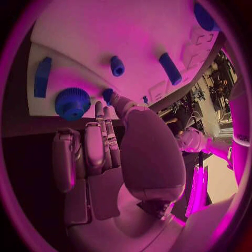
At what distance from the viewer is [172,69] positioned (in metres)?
0.068

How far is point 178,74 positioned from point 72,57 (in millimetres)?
118

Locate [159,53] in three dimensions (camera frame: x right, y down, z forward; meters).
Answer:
(0.047, -0.078, 0.069)

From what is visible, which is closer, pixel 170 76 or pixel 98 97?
pixel 170 76

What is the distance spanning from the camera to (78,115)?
0.109 m

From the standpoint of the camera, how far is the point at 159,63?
8.9 centimetres

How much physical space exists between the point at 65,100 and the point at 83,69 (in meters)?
0.045

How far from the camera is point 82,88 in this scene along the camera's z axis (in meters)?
0.090

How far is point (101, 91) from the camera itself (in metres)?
0.115

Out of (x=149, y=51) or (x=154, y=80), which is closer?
(x=149, y=51)

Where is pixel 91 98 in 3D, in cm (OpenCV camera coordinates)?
(-6.2, -4.1, 12.0)

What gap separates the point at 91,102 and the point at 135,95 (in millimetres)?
113

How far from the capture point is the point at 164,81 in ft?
0.516

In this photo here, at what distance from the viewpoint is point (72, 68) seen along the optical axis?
0.182 ft

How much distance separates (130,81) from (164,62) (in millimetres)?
61

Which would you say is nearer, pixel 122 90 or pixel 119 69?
pixel 119 69

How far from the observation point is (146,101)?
0.692 ft

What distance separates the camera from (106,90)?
11.7cm

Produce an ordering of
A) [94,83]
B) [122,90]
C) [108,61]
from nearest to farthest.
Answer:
[108,61]
[94,83]
[122,90]

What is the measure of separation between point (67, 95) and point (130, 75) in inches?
3.82

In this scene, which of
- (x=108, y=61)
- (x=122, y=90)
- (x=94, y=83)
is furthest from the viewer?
(x=122, y=90)

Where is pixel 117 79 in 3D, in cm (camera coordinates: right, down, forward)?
(-1.0, -5.5, 9.7)
